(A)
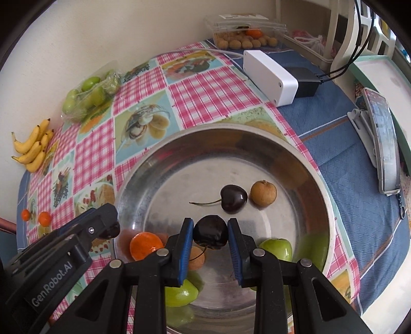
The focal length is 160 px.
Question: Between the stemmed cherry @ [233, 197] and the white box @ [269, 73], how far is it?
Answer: 17.8 cm

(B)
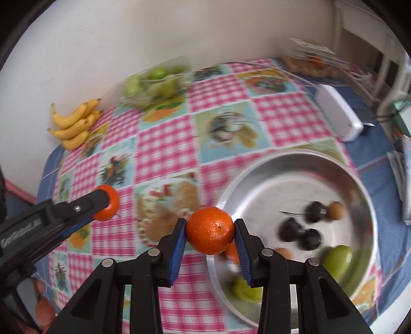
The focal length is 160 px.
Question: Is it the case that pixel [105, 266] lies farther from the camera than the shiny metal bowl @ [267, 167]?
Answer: no

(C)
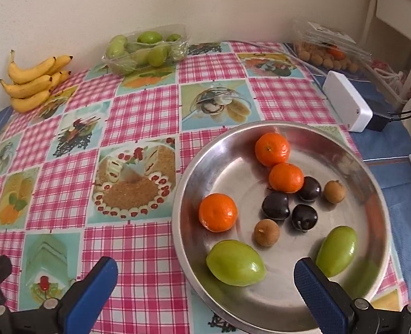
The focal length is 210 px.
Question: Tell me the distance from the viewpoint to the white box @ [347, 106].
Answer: 27.4 cm

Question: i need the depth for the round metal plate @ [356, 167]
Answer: 21.0 cm

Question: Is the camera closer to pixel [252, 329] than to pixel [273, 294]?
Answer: yes

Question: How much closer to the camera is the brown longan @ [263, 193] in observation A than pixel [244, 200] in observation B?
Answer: 5.6 cm

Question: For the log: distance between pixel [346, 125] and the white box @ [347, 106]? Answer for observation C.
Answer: 3.1 cm

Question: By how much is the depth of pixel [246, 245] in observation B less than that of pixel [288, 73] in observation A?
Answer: 7.4 cm

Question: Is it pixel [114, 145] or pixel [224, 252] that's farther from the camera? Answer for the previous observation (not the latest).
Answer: pixel [114, 145]

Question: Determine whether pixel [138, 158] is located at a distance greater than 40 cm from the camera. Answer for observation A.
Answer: no

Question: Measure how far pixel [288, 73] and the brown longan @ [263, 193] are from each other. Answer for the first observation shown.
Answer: 17.1 cm

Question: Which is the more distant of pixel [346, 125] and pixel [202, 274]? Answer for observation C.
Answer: pixel [346, 125]

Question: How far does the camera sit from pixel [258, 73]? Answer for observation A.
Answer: 19.6 cm

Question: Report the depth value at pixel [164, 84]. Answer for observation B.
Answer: 29.8 cm

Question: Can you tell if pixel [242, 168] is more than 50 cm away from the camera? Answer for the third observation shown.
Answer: no

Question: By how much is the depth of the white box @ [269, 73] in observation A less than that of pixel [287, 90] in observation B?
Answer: 9.7 cm

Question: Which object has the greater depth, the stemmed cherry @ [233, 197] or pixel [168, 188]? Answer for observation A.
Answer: pixel [168, 188]

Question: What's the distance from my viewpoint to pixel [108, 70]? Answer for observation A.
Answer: 28.3 cm

